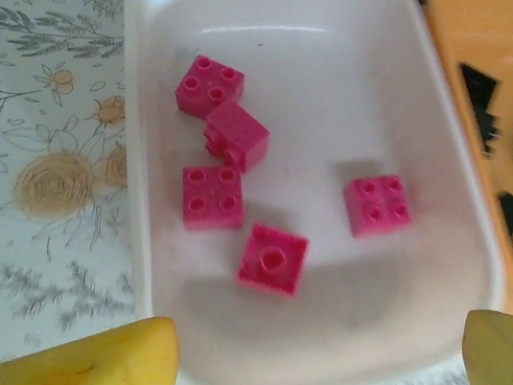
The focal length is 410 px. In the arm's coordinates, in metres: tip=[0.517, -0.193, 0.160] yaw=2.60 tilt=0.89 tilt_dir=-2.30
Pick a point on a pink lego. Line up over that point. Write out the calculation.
Pink lego: at (212, 189)
Spot straight below the gripper: (263, 353)
Offset right in the picture ≈ -0.033 m
Offset up in the picture ≈ 0.082 m
Picture right, in the arm's axes = (cos(yaw), sin(yaw)) = (cos(2.60), sin(2.60)) = (-0.857, 0.516)
Picture up, in the arm's axes = (-sin(yaw), cos(yaw)) = (-0.516, -0.857)
Move = offset right × picture right + offset up × picture up = -0.033 × (-0.857, 0.516) + 0.082 × (-0.516, -0.857) = (-0.014, -0.087) m
Goal = tip + move = (0.517, -0.193) + (-0.014, -0.087) = (0.503, -0.280) m
Length of the move = √((-0.014)² + (-0.087)²) = 0.088 m
Already lined up (within 0.02 m)? 0.088 ≥ 0.02, so no
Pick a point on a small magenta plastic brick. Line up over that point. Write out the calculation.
Small magenta plastic brick: at (210, 83)
Spot straight below the gripper: (263, 353)
Offset right in the picture ≈ -0.040 m
Offset up in the picture ≈ 0.150 m
Picture right, in the arm's axes = (cos(yaw), sin(yaw)) = (cos(2.60), sin(2.60)) = (-0.857, 0.516)
Picture up, in the arm's axes = (-sin(yaw), cos(yaw)) = (-0.516, -0.857)
Move = offset right × picture right + offset up × picture up = -0.040 × (-0.857, 0.516) + 0.150 × (-0.516, -0.857) = (-0.043, -0.149) m
Goal = tip + move = (0.517, -0.193) + (-0.043, -0.149) = (0.474, -0.342) m
Length of the move = √((-0.043)² + (-0.149)²) = 0.155 m
Already lined up (within 0.02 m)? 0.155 ≥ 0.02, so no
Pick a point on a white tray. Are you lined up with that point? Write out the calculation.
White tray: at (324, 30)
Spot straight below the gripper: (263, 353)
Offset right in the picture ≈ 0.034 m
Offset up in the picture ≈ 0.215 m
Picture right, in the arm's axes = (cos(yaw), sin(yaw)) = (cos(2.60), sin(2.60)) = (-0.857, 0.516)
Picture up, in the arm's axes = (-sin(yaw), cos(yaw)) = (-0.516, -0.857)
Move = offset right × picture right + offset up × picture up = 0.034 × (-0.857, 0.516) + 0.215 × (-0.516, -0.857) = (-0.140, -0.167) m
Goal = tip + move = (0.517, -0.193) + (-0.140, -0.167) = (0.377, -0.360) m
Length of the move = √((-0.140)² + (-0.167)²) = 0.218 m
Lined up (within 0.02 m)? 0.218 ≥ 0.02, so no
